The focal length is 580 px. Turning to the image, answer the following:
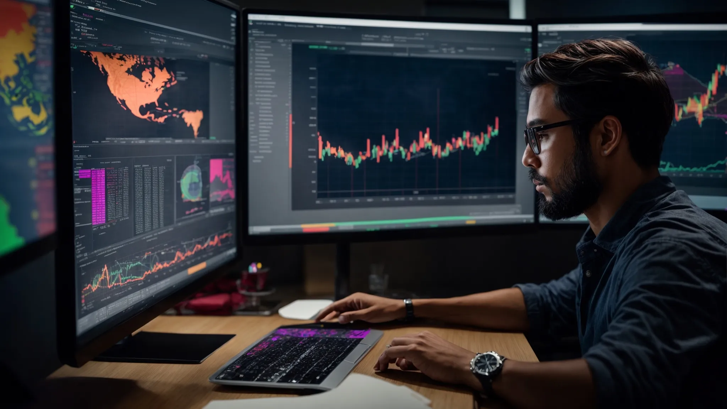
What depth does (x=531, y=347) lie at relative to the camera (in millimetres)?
1196

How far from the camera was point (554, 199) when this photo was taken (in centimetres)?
116

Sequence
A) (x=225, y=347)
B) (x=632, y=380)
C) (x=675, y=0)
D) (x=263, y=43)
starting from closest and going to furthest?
(x=632, y=380), (x=225, y=347), (x=263, y=43), (x=675, y=0)

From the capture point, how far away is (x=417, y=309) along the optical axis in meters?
1.28

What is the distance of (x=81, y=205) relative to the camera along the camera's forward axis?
2.67ft

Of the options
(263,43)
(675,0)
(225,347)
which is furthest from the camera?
(675,0)

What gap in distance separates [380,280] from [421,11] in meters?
0.80

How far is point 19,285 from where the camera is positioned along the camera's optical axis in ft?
3.35

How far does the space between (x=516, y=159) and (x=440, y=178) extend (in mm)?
219

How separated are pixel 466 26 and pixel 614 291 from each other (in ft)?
2.64

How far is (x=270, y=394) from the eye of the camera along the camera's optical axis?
0.87m

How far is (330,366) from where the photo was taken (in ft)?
3.14

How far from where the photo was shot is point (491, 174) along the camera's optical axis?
59.8 inches

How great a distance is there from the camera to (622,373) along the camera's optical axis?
75 cm

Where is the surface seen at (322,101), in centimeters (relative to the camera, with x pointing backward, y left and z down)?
(-138, 10, -25)

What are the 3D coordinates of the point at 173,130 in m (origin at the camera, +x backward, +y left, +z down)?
(-1.08, 0.36, -0.14)

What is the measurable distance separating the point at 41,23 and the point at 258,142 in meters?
0.51

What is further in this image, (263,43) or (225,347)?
(263,43)

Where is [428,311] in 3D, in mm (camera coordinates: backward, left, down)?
(-1276, -144, 238)

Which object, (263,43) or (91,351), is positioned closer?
(91,351)

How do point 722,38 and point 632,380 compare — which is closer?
point 632,380

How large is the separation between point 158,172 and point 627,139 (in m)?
0.85

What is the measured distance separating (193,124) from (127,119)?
0.70 ft
